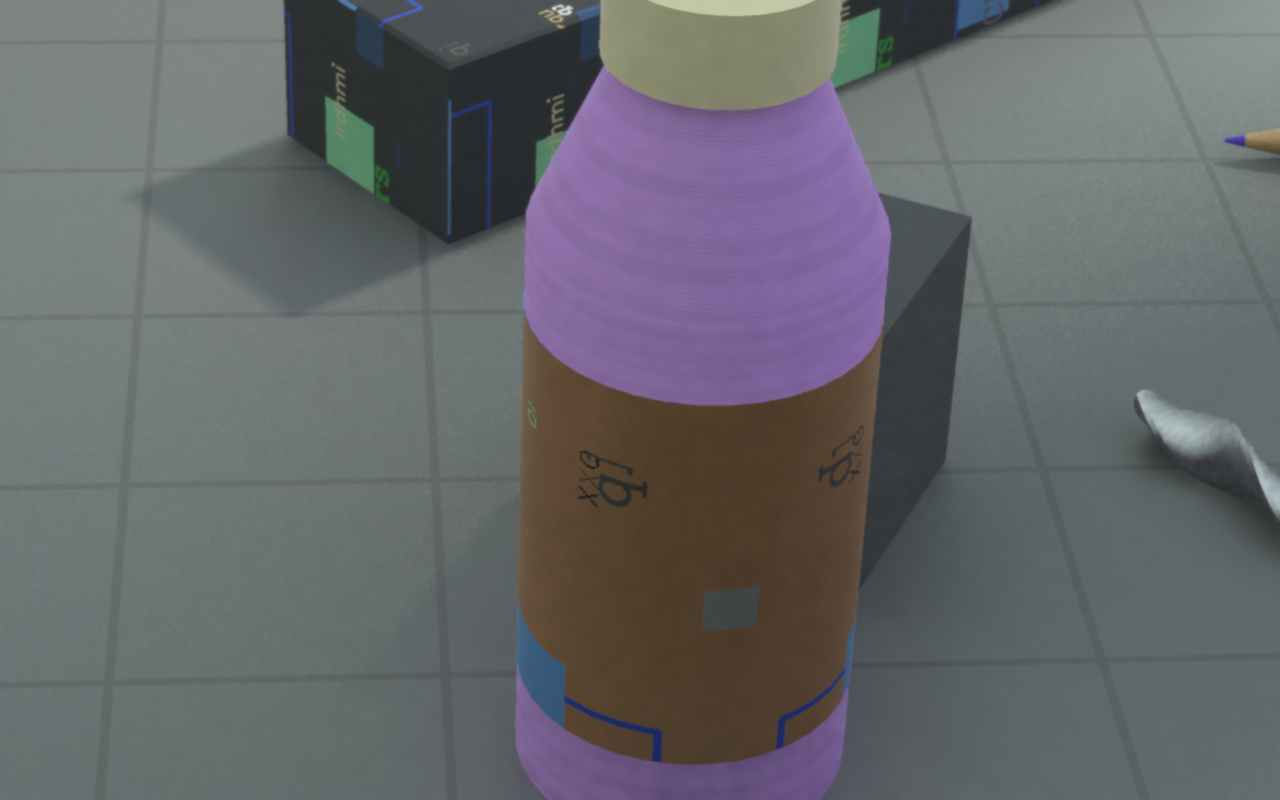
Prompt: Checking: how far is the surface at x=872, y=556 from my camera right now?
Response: 51.5 centimetres

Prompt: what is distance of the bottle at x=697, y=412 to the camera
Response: 42.1 centimetres

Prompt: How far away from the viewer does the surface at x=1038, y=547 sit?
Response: 52.3 centimetres

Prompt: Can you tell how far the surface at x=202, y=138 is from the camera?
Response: 61.9 centimetres

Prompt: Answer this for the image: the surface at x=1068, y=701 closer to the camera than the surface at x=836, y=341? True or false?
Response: False

